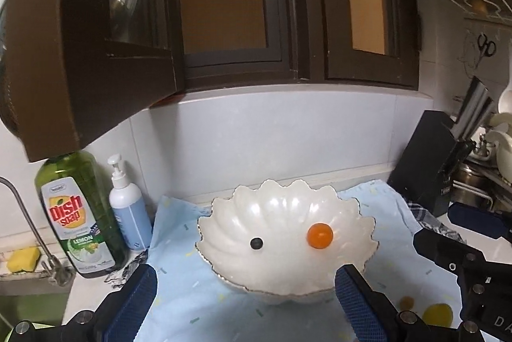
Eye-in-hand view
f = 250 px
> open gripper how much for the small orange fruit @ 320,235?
To grasp the small orange fruit @ 320,235, the gripper must open about 4.7 centimeters.
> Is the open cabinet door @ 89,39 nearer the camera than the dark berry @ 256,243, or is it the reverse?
When the open cabinet door @ 89,39 and the dark berry @ 256,243 are compared by distance to the camera, the closer is the open cabinet door.
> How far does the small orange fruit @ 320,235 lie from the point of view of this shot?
The z-distance from the camera to the small orange fruit @ 320,235 is 39.5 centimeters.
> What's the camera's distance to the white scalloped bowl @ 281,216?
Looking through the camera, the white scalloped bowl @ 281,216 is about 48.2 centimeters away.
